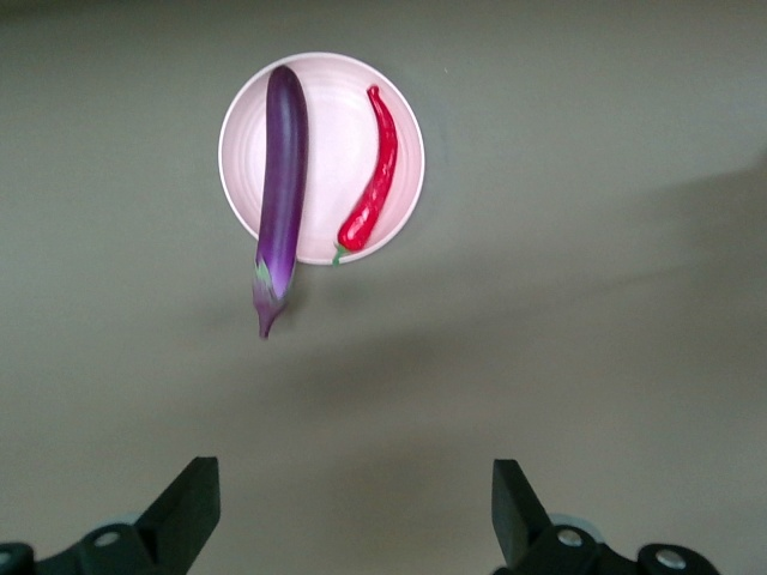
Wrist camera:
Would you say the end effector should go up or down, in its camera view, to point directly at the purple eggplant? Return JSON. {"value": "up"}
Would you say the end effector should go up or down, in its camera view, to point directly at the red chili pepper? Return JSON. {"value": "up"}
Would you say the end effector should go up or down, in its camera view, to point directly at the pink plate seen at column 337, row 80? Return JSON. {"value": "up"}
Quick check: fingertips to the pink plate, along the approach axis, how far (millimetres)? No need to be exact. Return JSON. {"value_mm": 310}
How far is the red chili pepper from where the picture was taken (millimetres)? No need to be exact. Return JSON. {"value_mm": 456}
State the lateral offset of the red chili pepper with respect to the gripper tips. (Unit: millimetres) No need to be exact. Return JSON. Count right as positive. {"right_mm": -22}
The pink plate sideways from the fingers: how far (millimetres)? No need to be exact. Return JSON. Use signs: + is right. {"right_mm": -39}
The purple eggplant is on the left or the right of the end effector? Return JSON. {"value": "left"}
